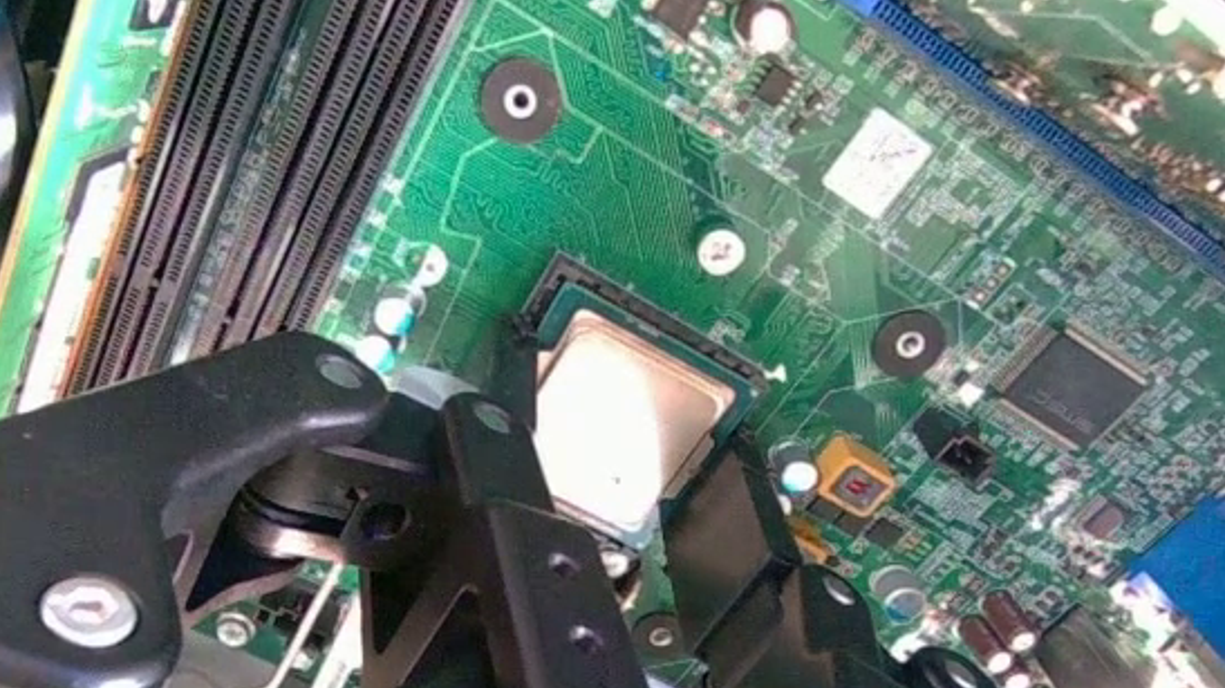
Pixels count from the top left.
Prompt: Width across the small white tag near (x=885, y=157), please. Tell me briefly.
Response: In reality, the small white tag near (x=885, y=157) is 11 millimetres wide.

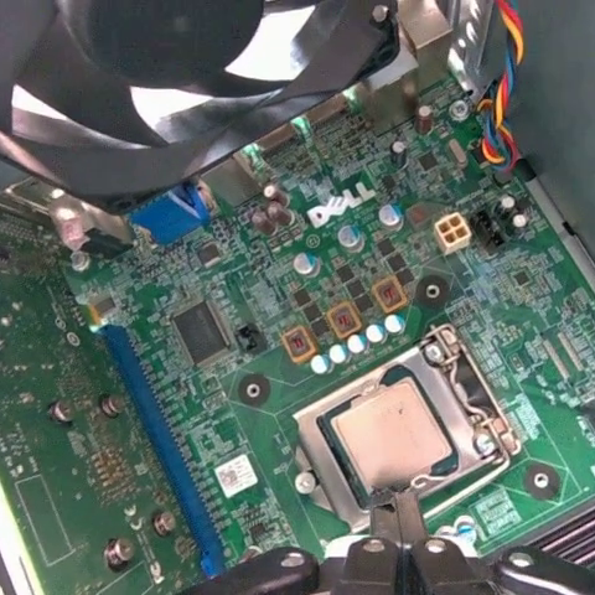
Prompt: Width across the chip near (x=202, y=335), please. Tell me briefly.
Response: In reality, the chip near (x=202, y=335) is 16 millimetres wide.

